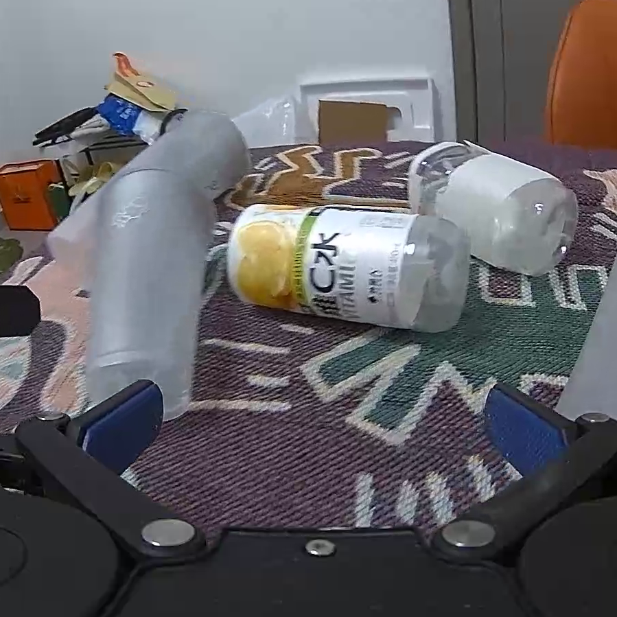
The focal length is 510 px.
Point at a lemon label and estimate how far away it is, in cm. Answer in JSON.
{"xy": [326, 260], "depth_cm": 26.0}
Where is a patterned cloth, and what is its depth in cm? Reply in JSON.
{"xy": [314, 421], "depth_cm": 23.2}
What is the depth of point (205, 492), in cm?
20.5
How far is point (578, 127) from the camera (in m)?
0.60
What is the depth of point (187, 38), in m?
1.73
